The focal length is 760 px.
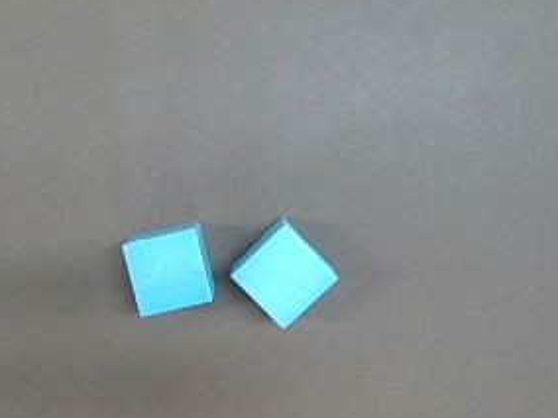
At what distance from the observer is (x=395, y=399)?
0.66 metres

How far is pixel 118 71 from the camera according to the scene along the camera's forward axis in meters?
0.64

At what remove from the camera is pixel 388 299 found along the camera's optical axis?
0.66 meters

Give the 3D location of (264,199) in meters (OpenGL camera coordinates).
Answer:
(-0.014, 0.007, -0.647)

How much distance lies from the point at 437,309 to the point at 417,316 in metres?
0.02

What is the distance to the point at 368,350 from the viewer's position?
65.9 cm

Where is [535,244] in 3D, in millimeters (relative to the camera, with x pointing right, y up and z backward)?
(213, -31, -654)

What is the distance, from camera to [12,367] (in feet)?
2.15

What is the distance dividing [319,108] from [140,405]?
0.30 m

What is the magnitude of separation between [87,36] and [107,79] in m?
0.04

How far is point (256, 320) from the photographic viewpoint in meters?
0.66

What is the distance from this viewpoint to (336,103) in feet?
2.10

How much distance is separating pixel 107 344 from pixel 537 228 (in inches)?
14.96

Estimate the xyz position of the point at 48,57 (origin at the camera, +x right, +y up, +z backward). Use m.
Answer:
(-0.193, 0.126, -0.633)

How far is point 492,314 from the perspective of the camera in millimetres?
659

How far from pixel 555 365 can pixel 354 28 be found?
333 mm

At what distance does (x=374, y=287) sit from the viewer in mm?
655

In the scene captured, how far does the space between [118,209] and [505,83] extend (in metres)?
0.34
